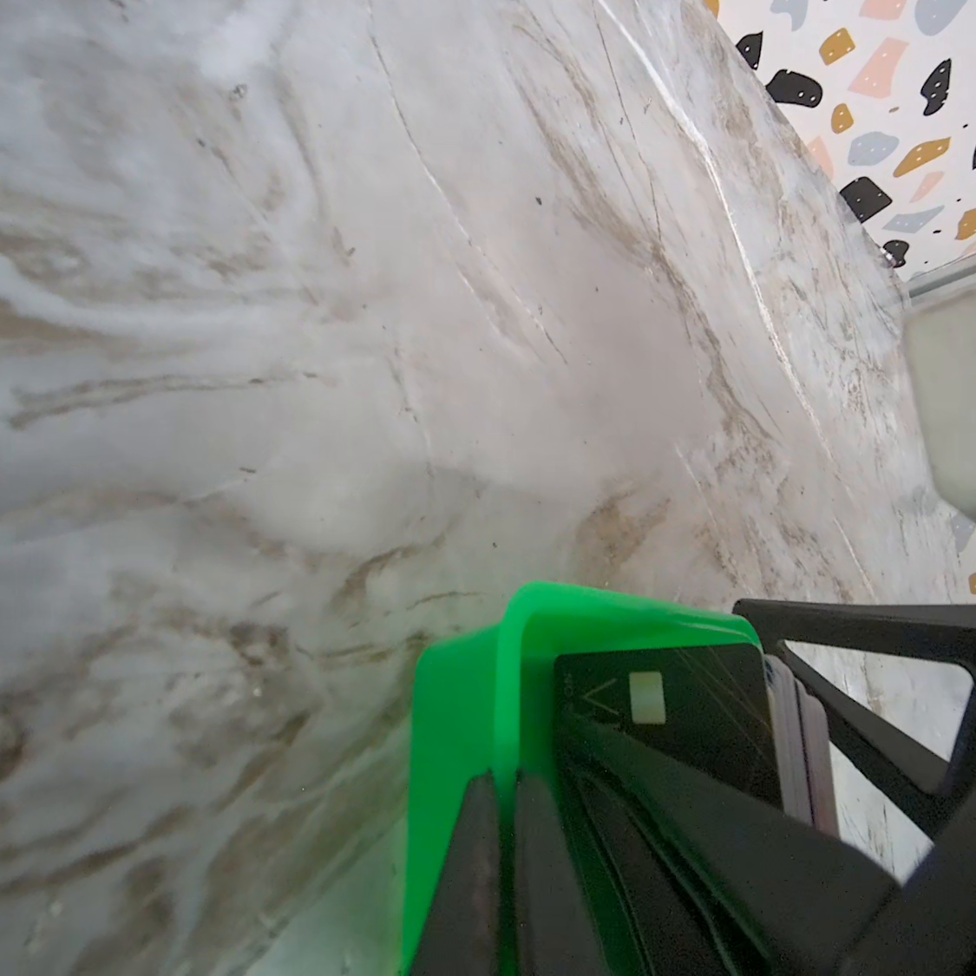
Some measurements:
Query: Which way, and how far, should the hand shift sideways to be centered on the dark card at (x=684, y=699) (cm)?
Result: right: 4.0 centimeters
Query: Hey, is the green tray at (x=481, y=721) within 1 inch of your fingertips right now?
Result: yes
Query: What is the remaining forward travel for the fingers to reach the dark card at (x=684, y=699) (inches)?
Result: 1.3 inches
